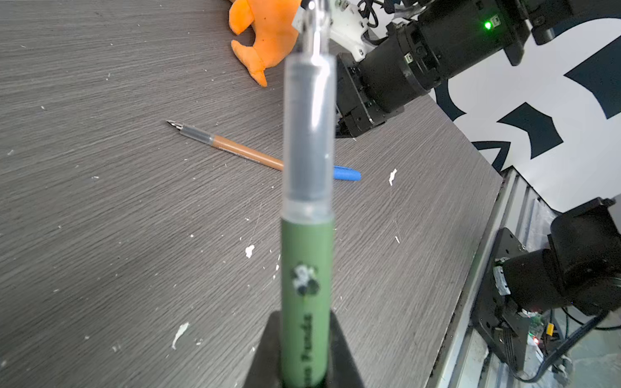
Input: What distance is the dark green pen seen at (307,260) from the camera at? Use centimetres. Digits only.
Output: 5.8
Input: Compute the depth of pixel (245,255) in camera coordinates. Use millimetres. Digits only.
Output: 243
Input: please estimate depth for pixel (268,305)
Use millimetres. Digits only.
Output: 236
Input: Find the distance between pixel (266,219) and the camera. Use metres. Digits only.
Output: 0.268
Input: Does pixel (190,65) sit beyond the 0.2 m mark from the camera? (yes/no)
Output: yes
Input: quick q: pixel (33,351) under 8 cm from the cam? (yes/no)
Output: no
